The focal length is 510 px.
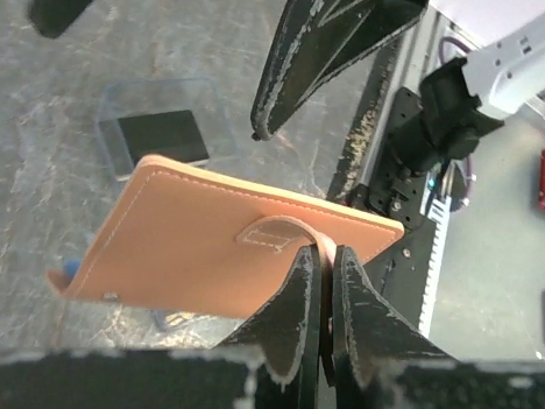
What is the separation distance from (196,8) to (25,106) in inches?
8.56

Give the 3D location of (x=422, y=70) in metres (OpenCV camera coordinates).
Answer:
(0.216, -0.193, 0.700)

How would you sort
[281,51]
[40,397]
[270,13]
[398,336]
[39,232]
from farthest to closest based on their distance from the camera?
[270,13]
[39,232]
[281,51]
[398,336]
[40,397]

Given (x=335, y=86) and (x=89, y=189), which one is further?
(x=335, y=86)

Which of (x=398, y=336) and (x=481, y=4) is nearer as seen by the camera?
(x=398, y=336)

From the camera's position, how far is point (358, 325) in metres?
0.085

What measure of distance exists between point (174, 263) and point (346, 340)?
115 millimetres

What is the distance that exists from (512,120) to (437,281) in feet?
1.137

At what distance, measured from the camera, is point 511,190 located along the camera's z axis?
68.6 centimetres

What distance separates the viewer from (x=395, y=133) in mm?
594

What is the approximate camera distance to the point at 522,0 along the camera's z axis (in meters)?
0.711

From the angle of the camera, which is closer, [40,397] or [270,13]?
[40,397]

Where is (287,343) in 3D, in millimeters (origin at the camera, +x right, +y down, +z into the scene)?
(3, 21, 78)

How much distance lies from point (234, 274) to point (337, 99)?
448mm

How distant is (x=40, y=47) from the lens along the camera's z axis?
0.473 metres

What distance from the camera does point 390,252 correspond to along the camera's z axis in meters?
0.547

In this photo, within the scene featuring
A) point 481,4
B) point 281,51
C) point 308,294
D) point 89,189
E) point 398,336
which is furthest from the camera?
point 481,4

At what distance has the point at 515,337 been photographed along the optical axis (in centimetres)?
58.0

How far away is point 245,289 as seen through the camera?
0.681 ft

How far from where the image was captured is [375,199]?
56.1 centimetres

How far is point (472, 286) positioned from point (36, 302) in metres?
0.454

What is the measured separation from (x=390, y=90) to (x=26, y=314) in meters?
0.483

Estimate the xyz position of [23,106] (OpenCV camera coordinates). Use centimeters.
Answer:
(-20.6, -8.2, 44.8)
